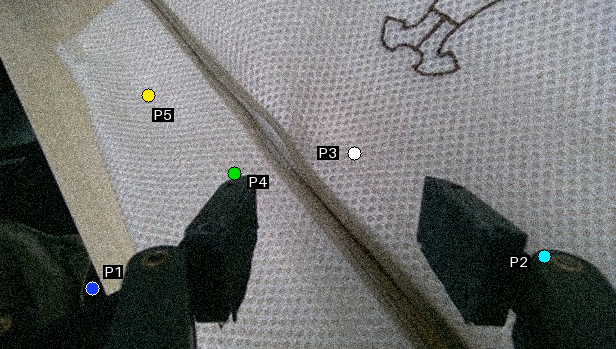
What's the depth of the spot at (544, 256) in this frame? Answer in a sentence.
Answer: That's 63 mm.
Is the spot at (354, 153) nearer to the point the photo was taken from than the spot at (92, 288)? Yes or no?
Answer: yes
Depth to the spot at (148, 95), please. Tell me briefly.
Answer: Roughly 200 mm from the viewpoint.
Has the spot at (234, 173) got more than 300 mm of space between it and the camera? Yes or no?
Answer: no
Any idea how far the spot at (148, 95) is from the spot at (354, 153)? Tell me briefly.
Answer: Just about 139 mm.
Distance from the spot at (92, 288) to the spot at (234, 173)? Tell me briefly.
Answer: Somewhere around 218 mm.
